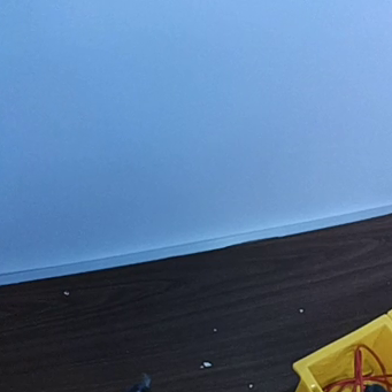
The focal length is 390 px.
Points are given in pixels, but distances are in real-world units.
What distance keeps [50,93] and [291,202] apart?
375mm

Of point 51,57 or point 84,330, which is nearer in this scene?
point 51,57

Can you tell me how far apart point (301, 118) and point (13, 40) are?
36.5cm

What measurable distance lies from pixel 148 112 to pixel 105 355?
288 mm

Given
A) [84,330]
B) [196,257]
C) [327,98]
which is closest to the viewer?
[84,330]

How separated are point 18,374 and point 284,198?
43.7 centimetres

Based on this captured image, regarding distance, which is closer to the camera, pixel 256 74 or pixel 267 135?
pixel 256 74

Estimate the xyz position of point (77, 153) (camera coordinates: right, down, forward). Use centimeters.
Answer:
(-14.5, -5.1, 45.6)

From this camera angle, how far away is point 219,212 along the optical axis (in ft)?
1.82

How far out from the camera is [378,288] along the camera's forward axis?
0.47 m

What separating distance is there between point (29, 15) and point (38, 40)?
30 mm

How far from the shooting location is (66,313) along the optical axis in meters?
0.47

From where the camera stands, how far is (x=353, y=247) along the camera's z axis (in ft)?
1.77

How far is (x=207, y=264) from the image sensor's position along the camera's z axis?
529 millimetres

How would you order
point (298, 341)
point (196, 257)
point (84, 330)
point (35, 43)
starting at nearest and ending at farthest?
point (35, 43), point (298, 341), point (84, 330), point (196, 257)

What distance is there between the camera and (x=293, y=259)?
0.53 metres

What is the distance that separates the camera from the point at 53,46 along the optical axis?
0.37 metres

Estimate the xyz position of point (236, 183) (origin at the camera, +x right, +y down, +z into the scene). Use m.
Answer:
(0.055, -0.017, 0.531)

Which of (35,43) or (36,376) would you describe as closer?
(35,43)

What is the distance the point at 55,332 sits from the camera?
0.45 metres

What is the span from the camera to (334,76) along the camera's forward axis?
46.0cm

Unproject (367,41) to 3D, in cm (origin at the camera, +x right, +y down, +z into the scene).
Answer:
(21.5, -20.2, 43.6)

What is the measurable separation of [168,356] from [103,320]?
0.323 ft
